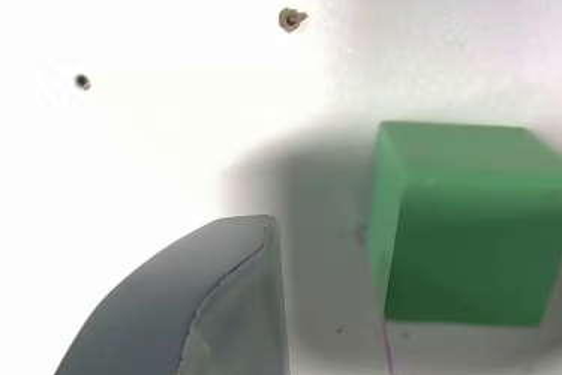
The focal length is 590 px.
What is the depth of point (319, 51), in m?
0.152
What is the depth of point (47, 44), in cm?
15.3
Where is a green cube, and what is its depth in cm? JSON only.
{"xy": [477, 206], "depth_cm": 13.3}
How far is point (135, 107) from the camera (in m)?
0.161
